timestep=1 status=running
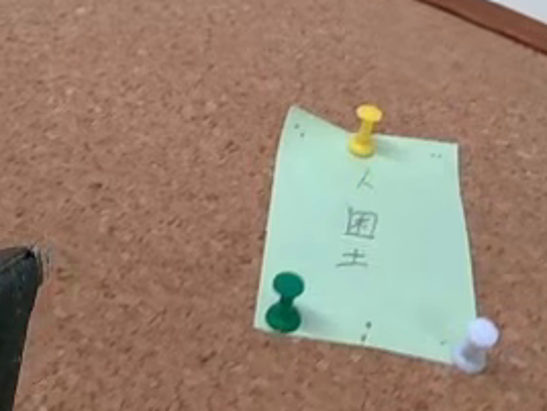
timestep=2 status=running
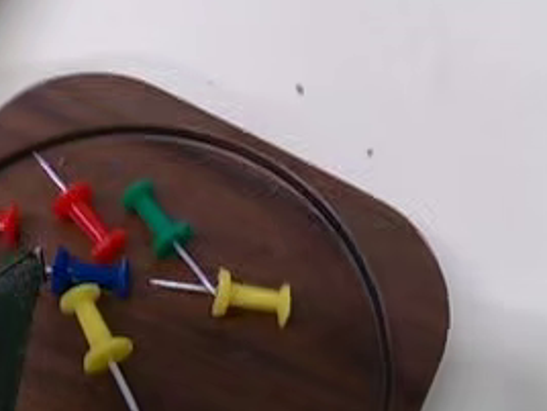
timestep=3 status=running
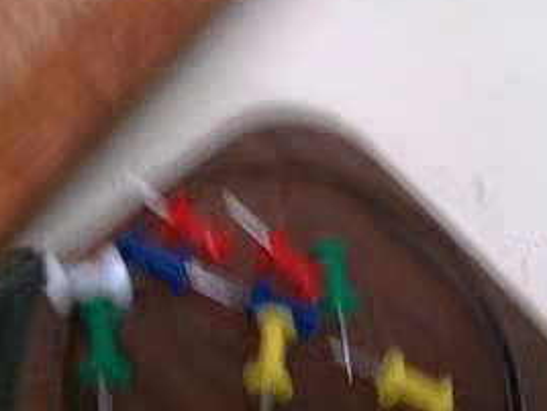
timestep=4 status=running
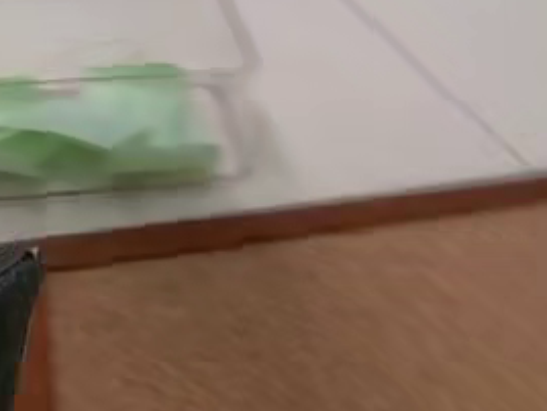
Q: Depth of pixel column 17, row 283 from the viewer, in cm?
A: Roughly 9.0 cm
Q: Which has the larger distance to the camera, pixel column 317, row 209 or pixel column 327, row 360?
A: Pixel column 317, row 209
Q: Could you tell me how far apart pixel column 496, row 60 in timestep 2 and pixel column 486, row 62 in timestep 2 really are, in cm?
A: Roughly 0.3 cm
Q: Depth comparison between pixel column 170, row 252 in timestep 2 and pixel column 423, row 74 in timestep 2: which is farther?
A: Pixel column 423, row 74 in timestep 2
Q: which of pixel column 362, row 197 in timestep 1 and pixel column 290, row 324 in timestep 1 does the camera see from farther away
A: Pixel column 362, row 197 in timestep 1
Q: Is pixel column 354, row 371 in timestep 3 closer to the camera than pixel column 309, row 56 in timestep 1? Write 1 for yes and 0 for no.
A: 1
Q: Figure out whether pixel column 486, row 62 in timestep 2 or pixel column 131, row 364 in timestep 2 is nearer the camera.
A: Pixel column 131, row 364 in timestep 2
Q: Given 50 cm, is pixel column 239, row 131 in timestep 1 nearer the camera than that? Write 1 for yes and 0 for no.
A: 1
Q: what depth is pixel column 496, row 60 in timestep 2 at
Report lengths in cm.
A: Roughly 18.7 cm
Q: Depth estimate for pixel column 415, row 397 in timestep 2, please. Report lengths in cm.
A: Roughly 13.2 cm
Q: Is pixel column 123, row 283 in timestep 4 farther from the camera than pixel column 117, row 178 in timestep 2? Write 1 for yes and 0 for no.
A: 1
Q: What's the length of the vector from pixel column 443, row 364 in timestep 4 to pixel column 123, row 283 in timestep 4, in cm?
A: Roughly 11.1 cm
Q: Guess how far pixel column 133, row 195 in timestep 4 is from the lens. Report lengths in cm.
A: Roughly 33.6 cm
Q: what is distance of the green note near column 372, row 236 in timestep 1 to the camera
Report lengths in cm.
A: Roughly 20.0 cm
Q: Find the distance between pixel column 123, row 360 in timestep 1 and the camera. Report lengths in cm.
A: Roughly 16.2 cm
